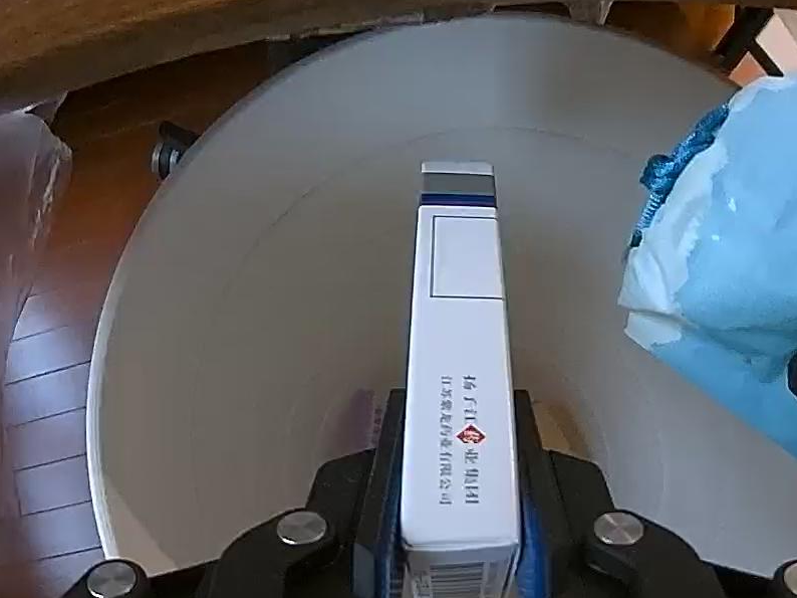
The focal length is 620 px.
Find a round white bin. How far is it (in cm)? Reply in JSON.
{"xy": [222, 336], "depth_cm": 16.0}
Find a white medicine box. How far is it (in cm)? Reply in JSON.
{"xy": [459, 374], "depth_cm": 10.1}
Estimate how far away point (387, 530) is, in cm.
8.1
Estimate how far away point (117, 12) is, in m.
0.092
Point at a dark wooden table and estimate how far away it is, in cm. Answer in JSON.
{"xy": [360, 12], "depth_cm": 11.6}
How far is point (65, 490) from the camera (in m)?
0.709
